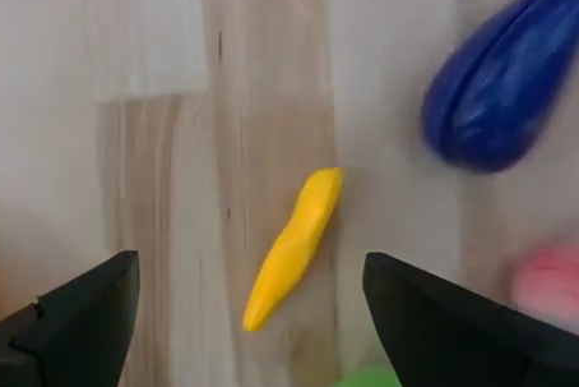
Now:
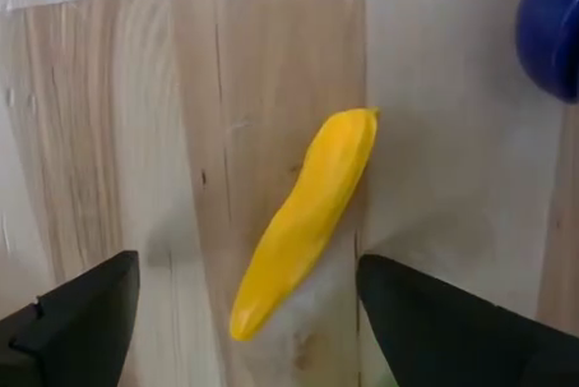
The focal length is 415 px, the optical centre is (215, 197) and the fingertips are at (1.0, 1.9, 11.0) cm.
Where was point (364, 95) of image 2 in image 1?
[334, 162]
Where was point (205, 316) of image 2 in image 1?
[225, 316]
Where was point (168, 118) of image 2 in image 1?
[207, 173]
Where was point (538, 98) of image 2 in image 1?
[442, 169]
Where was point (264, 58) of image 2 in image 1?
[271, 137]
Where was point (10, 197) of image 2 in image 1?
[92, 221]
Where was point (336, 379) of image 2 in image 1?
[320, 369]
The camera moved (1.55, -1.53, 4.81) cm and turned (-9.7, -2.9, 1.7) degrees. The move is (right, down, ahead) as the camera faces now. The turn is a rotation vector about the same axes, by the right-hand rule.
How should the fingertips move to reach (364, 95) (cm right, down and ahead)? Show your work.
In image 1: (334, 162)
Lens distortion: small, but the point shifts too little to triangulate reliably
Estimated depth ≈ 9.8 cm
Right of the camera = (x − centre x) × depth / focal length = (364 − 215) × 9.8 / 415 = 3.5 cm
Down from the camera = (y − centre y) × depth / focal length = (95 − 197) × 9.8 / 415 = -2.4 cm
Offset = (right, down, depth) − fingertips = (3.5, -2.4, 9.8) − (1.0, 1.9, 11.0) = (2.5, -4.3, -1.2) cm
Between the fingers? no
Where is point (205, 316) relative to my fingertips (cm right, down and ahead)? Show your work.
In image 1: (225, 316)
Lens distortion: small
Without the rotation = (225, 316) rotated by (9.7, 2.9, -1.7) degrees = (248, 242)
Shift in y = 242 − 316 = -74 px
Pixels from centre = 242 − 197 = 45 px
Depth = (focal length × move down − pixels from centre × move ahead) / shift = (415 × (-1.53) − 45 × 4.81) / (-74) = (-634.95 − 216.45) / (-74) = -851.4 / (-74) = 11.5 cm
Right of the camera = (x − centre x) × depth / focal length = (205 − 215) × 11.5 / 415 = -0.3 cm
Down from the camera = (y − centre y) × depth / focal length = (316 − 197) × 11.5 / 415 = 3.3 cm
Offset = (right, down, depth) − fingertips = (-0.3, 3.3, 11.5) − (1.0, 1.9, 11.0) = (-1.3, 1.4, 0.5) cm
Between the fingers? maybe
